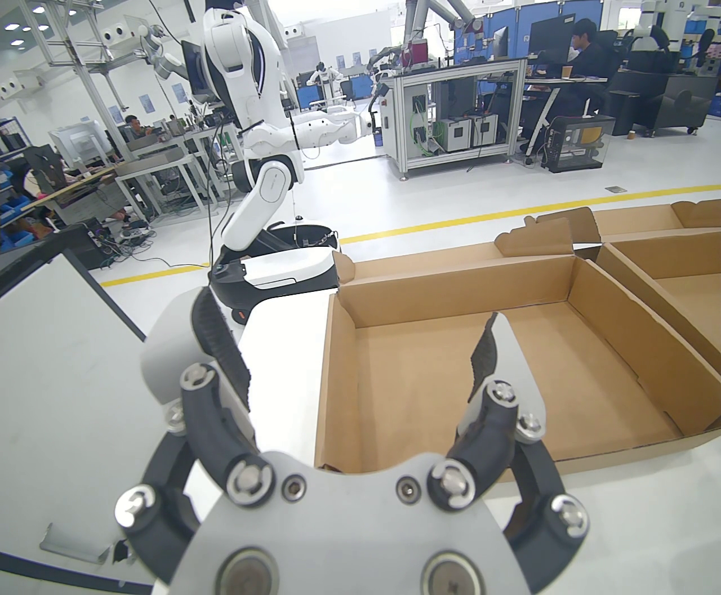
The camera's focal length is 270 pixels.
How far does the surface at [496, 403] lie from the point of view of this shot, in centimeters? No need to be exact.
It's 8 cm away.

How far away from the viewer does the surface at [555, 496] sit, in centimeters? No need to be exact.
Close to 6 cm.

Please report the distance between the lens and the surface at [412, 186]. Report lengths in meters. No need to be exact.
Its depth is about 2.76 m.

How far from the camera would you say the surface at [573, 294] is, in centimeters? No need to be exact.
The camera is 34 cm from the surface at [573, 294].

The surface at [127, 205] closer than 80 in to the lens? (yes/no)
No

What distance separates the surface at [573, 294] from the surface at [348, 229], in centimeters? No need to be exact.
Roughly 209 cm in a straight line.

